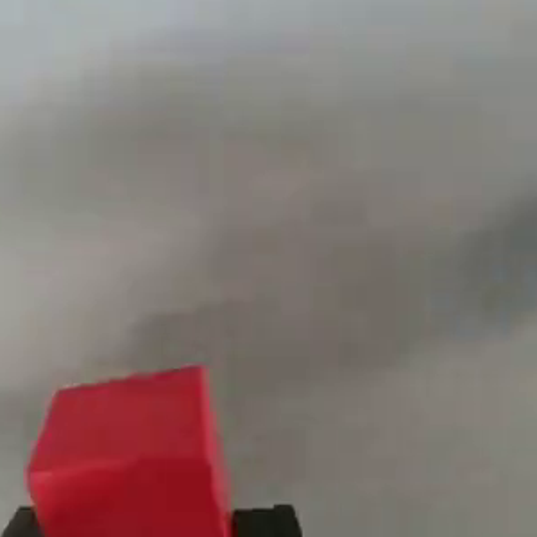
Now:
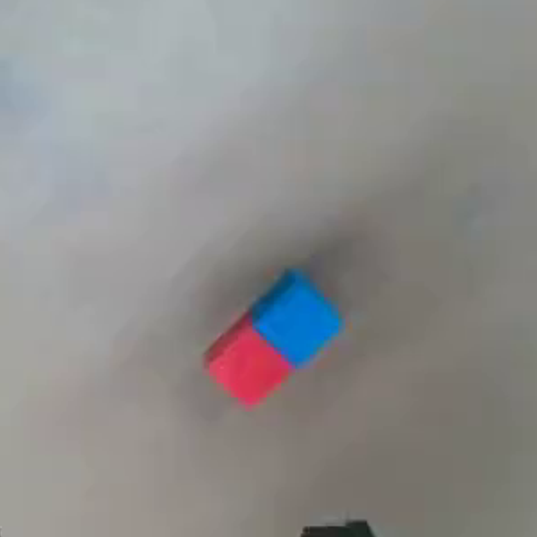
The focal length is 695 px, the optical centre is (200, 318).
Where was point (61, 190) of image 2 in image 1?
out of view
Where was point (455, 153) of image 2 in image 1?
out of view
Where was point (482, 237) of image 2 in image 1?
out of view
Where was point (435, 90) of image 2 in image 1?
out of view
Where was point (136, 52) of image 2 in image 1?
out of view
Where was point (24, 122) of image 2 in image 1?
out of view
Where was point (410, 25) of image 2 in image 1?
out of view
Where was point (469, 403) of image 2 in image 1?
out of view
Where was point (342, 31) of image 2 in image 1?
out of view
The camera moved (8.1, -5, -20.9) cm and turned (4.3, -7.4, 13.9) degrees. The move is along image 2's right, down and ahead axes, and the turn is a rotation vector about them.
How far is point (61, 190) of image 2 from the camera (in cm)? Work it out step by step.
Same point in image 1: out of view, so can't triangulate
Depth ≈ 38.4 cm
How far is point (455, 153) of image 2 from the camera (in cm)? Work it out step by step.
Same point in image 1: out of view, so can't triangulate
Depth ≈ 37.4 cm
